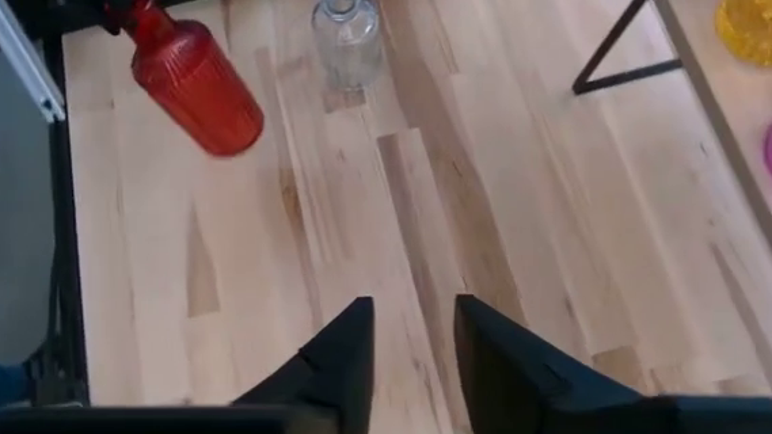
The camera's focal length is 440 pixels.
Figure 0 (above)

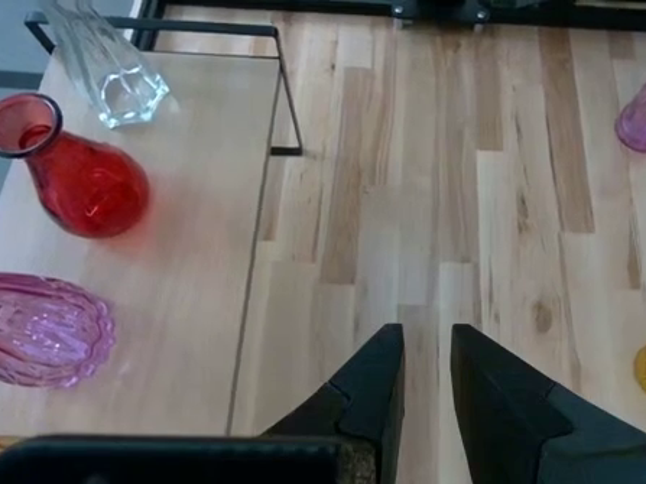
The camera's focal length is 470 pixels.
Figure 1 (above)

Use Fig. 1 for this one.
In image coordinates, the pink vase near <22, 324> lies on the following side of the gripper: left.
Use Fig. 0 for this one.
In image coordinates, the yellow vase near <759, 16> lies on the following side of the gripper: right.
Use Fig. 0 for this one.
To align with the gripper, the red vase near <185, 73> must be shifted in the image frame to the right.
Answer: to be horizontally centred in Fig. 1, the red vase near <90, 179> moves right.
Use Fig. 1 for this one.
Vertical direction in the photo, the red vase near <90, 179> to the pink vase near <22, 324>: down.
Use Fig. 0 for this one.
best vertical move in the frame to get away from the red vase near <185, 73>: down
